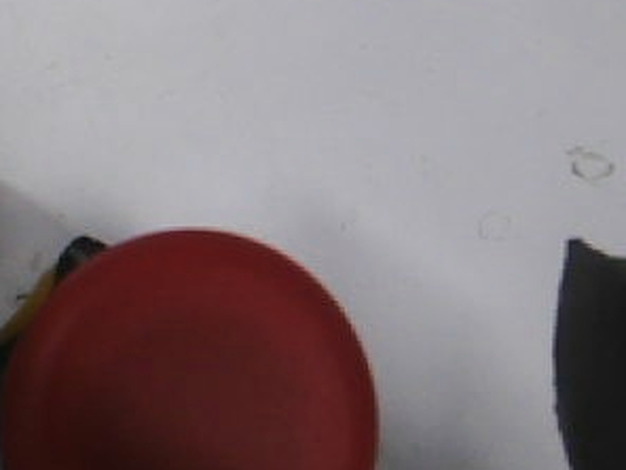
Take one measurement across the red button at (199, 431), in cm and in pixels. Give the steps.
True span ≈ 3.8 cm
Edges: (1, 431), (375, 431)
Apparent span = 375 - 1 = 374 px
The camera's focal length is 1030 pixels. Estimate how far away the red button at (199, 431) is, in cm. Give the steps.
Distance from the camera = focal length * true span / apparent span = 1030 * 3.8 / 374 = 10.5 cm
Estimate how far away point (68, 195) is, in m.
0.181
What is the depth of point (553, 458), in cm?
18.7
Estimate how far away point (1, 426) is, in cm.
10.3
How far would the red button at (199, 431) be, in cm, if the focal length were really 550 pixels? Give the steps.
Distance from the camera = focal length * true span / apparent span = 550 * 3.8 / 374 = 5.6 cm
